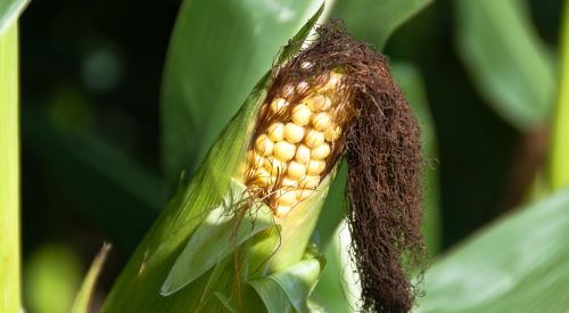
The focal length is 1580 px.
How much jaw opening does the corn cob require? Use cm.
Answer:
4.3cm
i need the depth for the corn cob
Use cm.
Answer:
79.9cm
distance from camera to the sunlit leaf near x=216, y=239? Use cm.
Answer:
81.5cm
